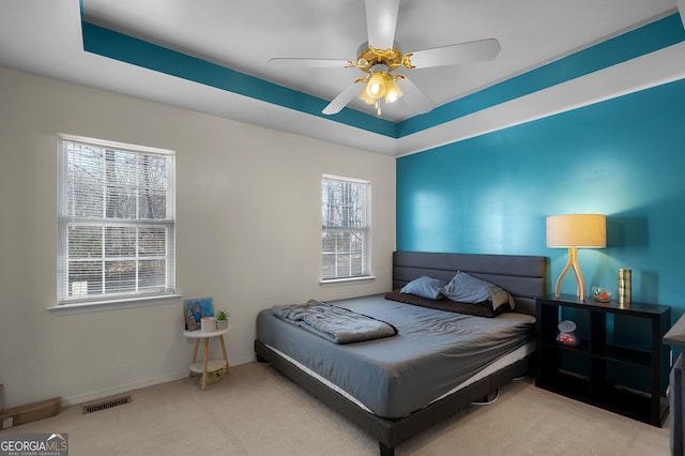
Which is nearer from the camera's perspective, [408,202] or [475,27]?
[475,27]

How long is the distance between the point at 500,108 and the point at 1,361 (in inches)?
181

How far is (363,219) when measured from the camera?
4.64 metres

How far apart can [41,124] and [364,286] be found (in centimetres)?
359

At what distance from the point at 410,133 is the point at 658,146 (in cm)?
229

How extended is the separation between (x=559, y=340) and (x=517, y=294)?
2.05 feet

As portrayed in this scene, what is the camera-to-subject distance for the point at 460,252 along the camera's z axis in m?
4.06

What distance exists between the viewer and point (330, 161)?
415 centimetres

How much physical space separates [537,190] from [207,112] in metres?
3.37

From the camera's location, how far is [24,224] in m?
2.45

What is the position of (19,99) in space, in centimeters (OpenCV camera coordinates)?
(-237, -95, 245)

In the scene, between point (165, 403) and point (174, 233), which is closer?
point (165, 403)

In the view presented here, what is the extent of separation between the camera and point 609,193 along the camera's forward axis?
9.55ft

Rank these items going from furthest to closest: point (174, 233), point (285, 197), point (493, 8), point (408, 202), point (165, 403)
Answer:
point (408, 202) → point (285, 197) → point (174, 233) → point (165, 403) → point (493, 8)

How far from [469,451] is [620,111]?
296cm

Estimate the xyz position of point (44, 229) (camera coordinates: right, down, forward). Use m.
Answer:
(-2.26, 0.01, 2.53)

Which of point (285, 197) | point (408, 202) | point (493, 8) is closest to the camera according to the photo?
point (493, 8)

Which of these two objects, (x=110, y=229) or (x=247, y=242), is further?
(x=247, y=242)

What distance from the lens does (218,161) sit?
331 cm

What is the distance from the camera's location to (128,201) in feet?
9.60

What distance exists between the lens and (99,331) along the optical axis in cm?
270

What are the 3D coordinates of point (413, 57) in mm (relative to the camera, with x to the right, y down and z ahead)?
(447, -1072, 2094)

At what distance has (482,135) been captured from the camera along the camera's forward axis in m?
3.83
